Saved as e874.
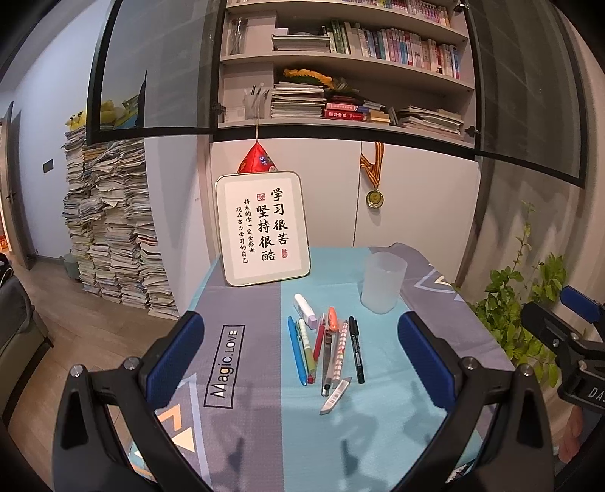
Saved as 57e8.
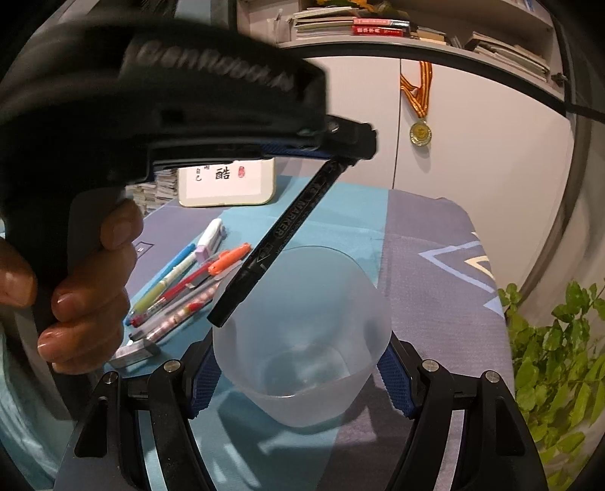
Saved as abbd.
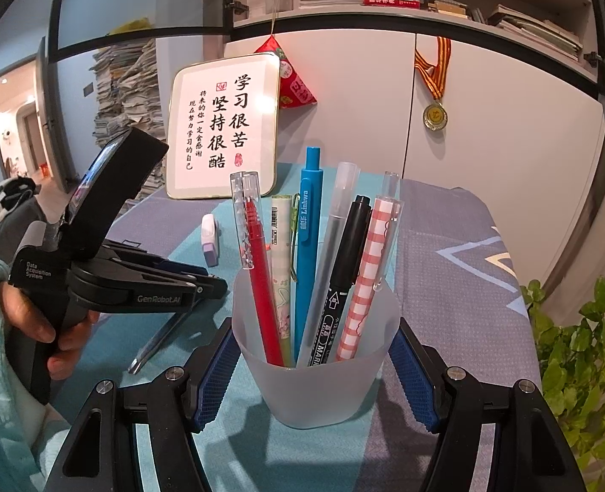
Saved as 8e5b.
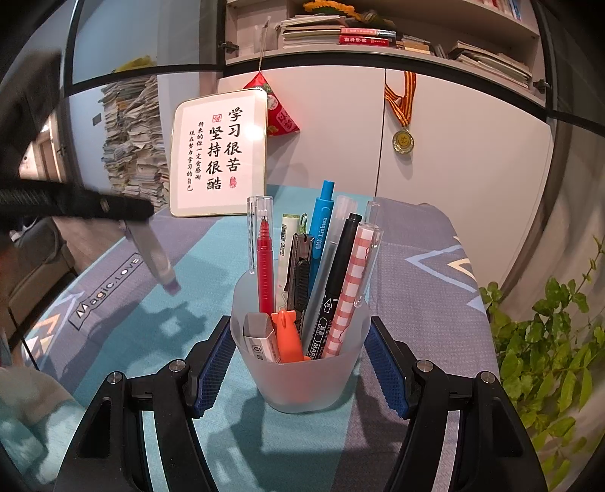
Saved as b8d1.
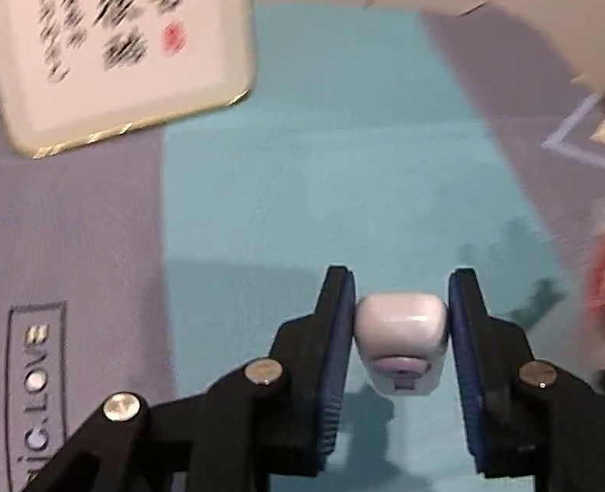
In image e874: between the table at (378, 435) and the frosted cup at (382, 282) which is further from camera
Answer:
The more distant is the frosted cup.
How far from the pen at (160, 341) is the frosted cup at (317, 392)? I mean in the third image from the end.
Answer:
About 15.8 cm, straight-line.
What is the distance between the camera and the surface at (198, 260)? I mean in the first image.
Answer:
Close to 82.1 cm.
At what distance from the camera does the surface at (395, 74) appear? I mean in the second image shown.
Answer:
The surface at (395, 74) sits about 39.6 cm away.
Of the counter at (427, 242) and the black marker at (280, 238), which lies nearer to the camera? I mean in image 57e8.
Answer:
The black marker is nearer.
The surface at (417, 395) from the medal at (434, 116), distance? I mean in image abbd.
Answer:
Best guess: 58.1 cm.
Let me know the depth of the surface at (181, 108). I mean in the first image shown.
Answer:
Approximately 51.7 cm.
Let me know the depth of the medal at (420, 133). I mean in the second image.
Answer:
Roughly 45.0 cm.
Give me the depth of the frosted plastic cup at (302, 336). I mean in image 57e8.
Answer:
Around 15.8 cm.
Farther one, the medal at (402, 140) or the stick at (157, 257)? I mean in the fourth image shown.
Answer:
The medal.
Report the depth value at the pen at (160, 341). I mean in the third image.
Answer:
Somewhere near 18.8 cm.
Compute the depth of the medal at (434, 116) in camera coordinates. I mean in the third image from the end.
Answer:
It's 47.1 cm away.
